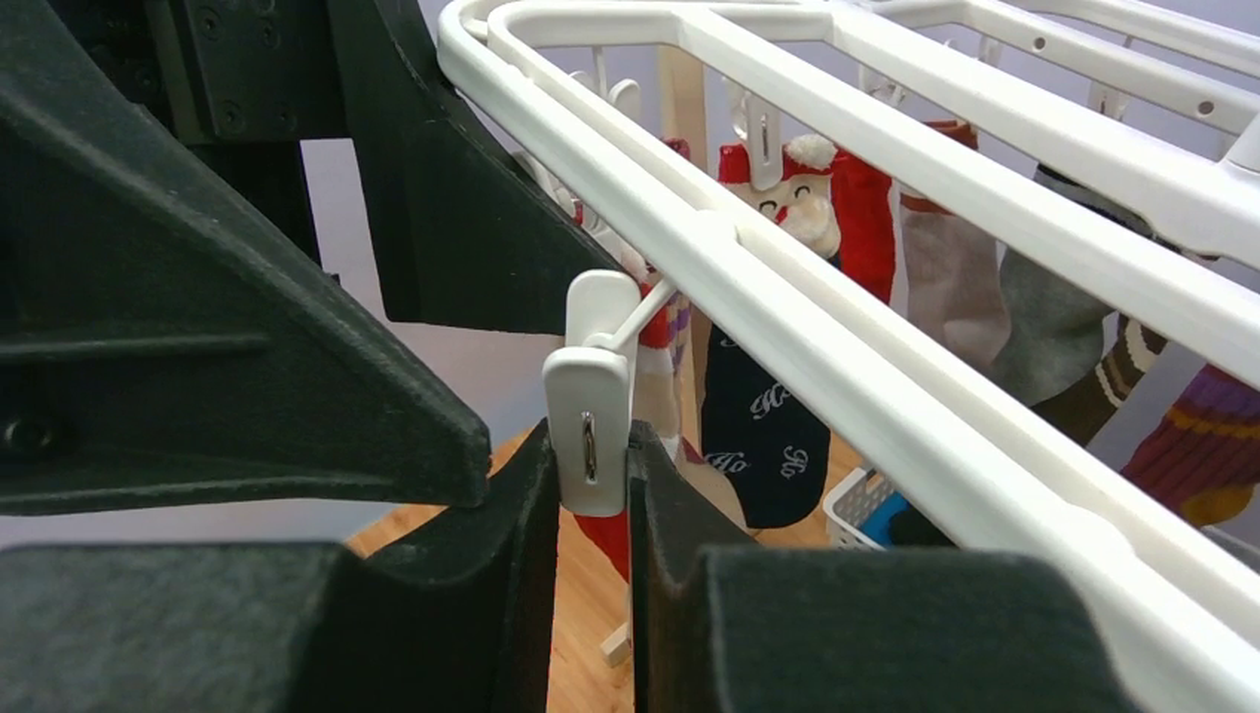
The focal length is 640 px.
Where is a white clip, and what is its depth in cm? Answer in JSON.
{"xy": [589, 403], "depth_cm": 12.1}
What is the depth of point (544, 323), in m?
0.164
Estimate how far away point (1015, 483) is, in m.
0.071
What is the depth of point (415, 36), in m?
0.162
